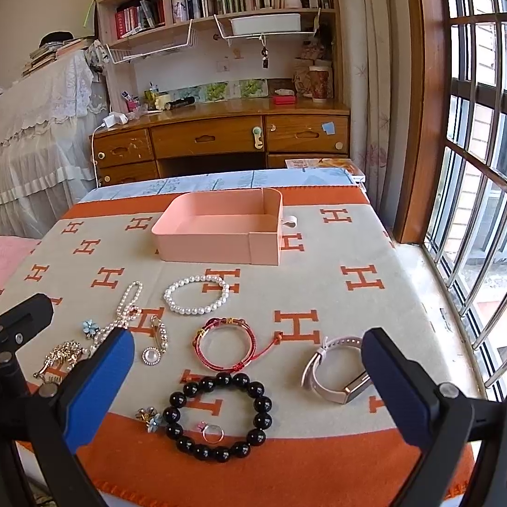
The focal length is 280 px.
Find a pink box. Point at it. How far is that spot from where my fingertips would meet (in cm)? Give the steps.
Where the fingertips would meet: pixel (250, 326), depth ≈ 12.9 cm
Pink box: pixel (240, 223), depth ≈ 45.1 cm
Forward = object depth − fingertip depth = 45.1 − 12.9 = 32.2 cm
Right of the fingertips ≈ -1.3 cm
Down from the fingertips ≈ -7.6 cm
Straight-line distance = √(forward² + right² + down²) = √(32.2² + (-1.3)² + (-7.6)²) = 33.1 cm
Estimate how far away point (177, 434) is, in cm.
18.8
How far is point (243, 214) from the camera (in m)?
0.47
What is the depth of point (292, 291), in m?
0.32
